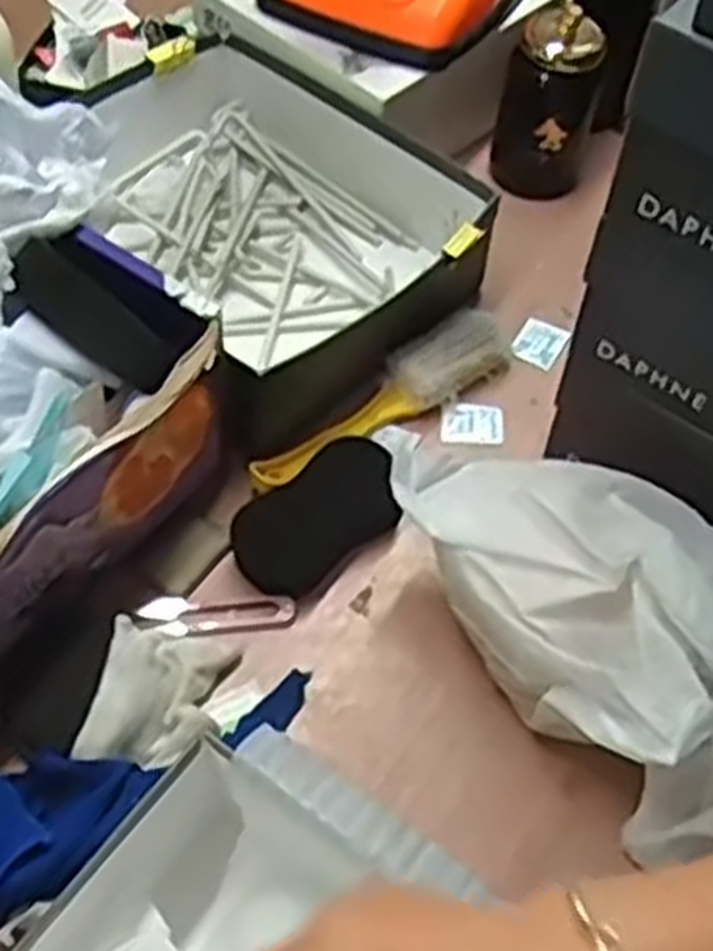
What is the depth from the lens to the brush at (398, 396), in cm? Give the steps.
Edge pixels: (250, 475), (500, 329)
Actual size across the line of sight ≈ 20.7 cm
Apparent size = √((500 - 250)² + (475 - 329)²) = 290 px
Focal length ≈ 1130 px
Distance from the camera = focal length × actual size / apparent size = 1130 × 20.7 / 290 = 80.7 cm
